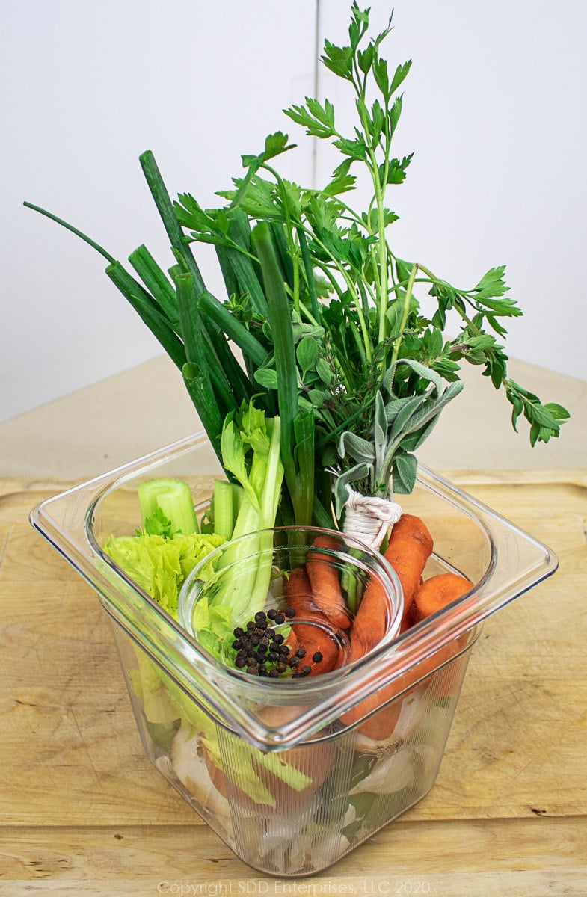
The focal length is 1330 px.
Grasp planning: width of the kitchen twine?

Around 23 mm.

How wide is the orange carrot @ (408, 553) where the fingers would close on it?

Around 22 mm.

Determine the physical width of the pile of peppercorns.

Around 38 mm.

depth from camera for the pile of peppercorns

Around 581 mm.

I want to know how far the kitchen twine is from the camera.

Around 631 mm.

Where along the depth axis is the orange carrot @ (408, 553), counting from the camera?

Around 644 mm.

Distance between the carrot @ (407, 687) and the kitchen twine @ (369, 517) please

Around 95 mm.

